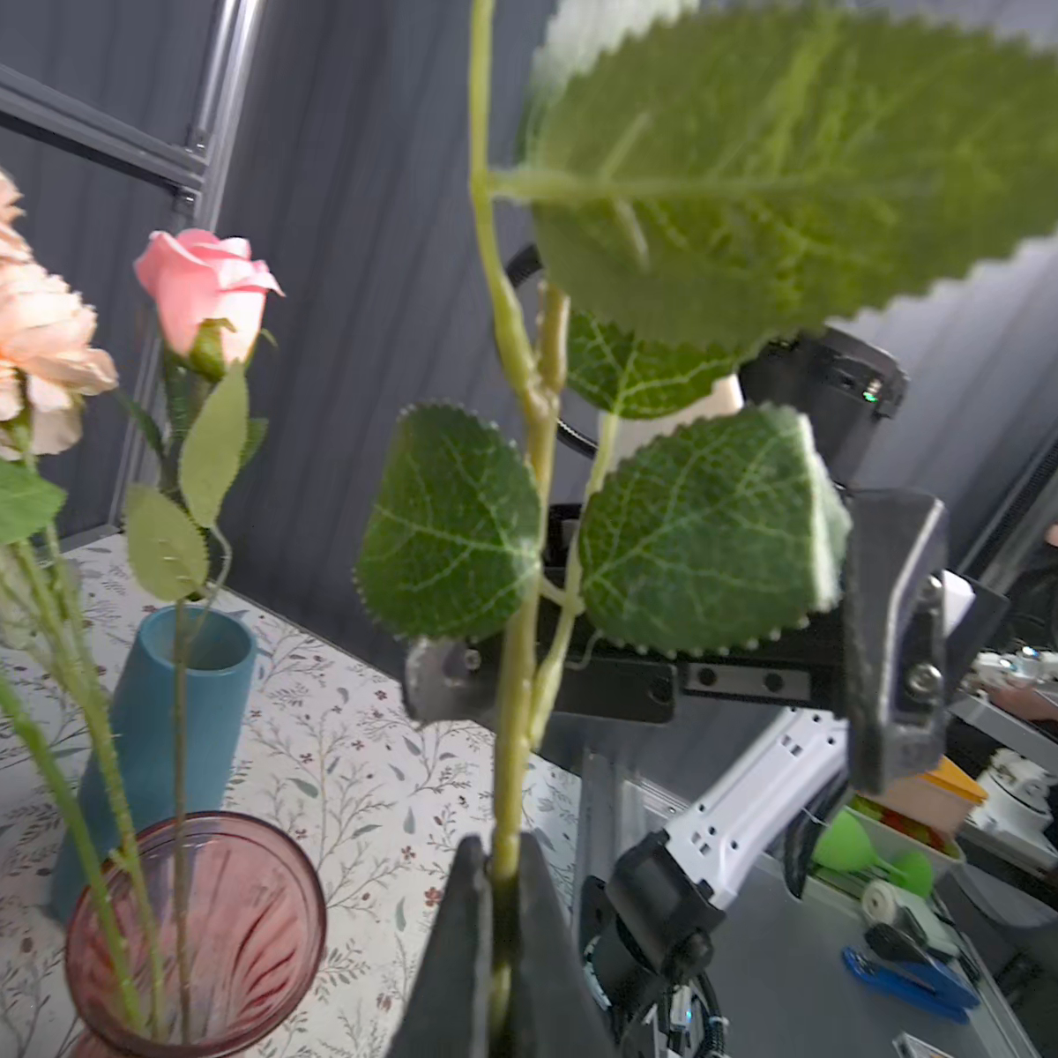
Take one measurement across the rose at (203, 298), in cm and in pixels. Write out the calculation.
Real size ≈ 4.6 cm
Edges: (193, 346), (217, 237)
Size in pixels = √((217 - 193)² + (346 - 237)²) = 112 px
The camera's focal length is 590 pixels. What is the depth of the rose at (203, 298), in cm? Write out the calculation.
Distance = focal length × real size / size in pixels = 590 × 4.6 / 112 = 24.2 cm
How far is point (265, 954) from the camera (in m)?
0.268
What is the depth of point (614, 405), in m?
0.104
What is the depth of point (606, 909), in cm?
49.9
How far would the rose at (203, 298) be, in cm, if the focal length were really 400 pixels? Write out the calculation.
Distance = focal length × real size / size in pixels = 400 × 4.6 / 112 = 16.4 cm
